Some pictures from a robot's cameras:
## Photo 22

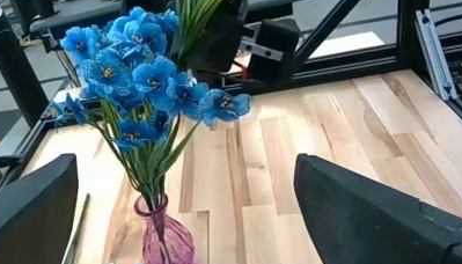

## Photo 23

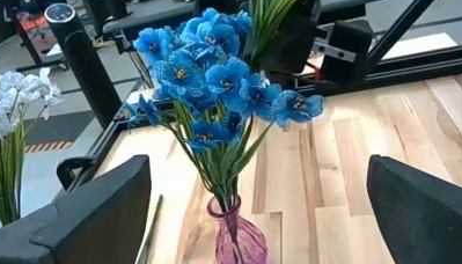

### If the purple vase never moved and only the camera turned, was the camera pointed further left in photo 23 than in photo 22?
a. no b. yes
b.

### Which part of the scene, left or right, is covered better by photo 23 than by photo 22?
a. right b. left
b.

